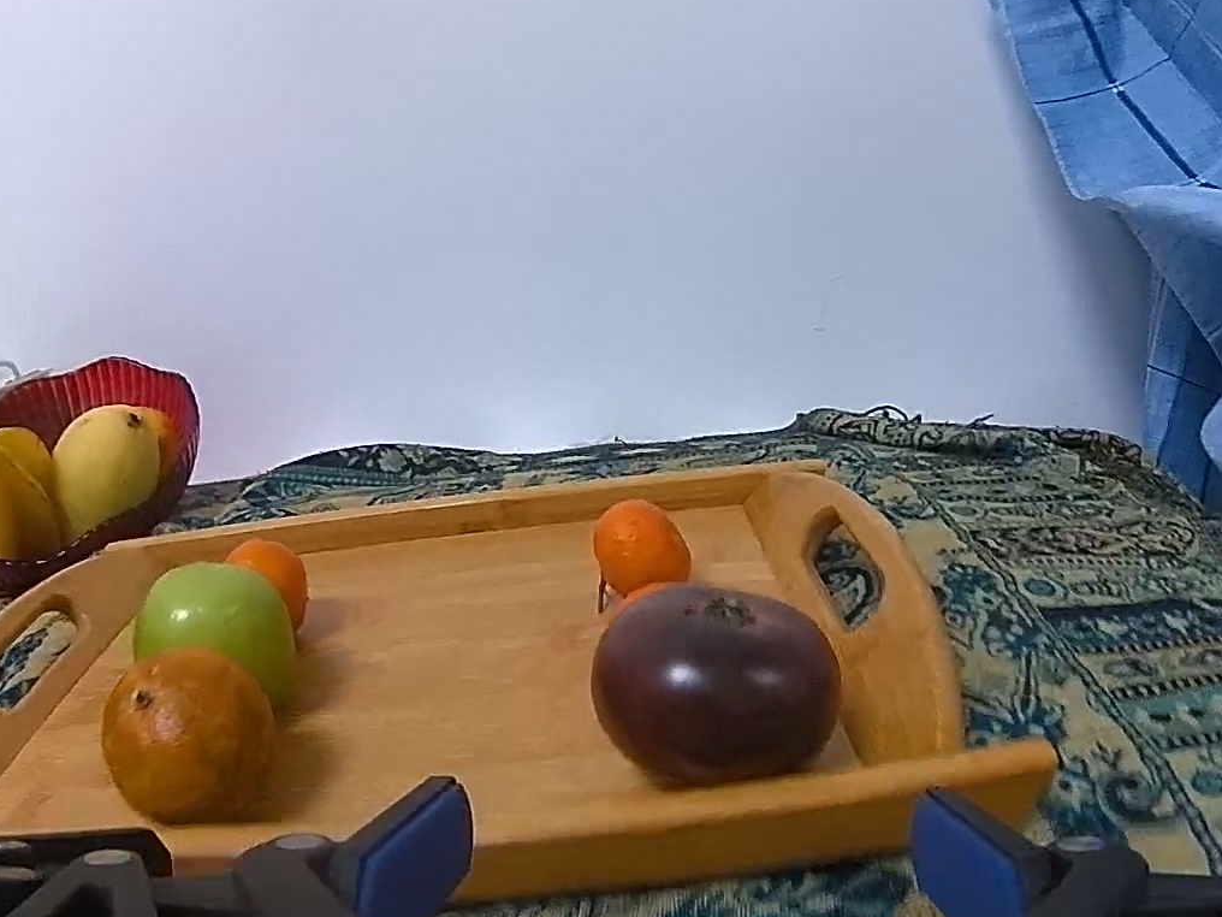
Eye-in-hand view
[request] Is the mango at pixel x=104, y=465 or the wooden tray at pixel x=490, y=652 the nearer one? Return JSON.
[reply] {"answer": "wooden tray"}
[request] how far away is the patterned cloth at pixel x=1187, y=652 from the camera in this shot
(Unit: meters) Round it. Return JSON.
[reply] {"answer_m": 0.31}
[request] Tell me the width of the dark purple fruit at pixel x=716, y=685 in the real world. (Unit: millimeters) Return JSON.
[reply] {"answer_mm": 65}
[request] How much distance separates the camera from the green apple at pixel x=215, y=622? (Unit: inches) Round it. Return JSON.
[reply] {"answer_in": 10}
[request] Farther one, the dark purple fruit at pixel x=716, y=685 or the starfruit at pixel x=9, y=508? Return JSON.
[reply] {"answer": "starfruit"}
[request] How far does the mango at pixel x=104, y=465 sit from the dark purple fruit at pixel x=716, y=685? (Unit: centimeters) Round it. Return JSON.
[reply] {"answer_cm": 46}
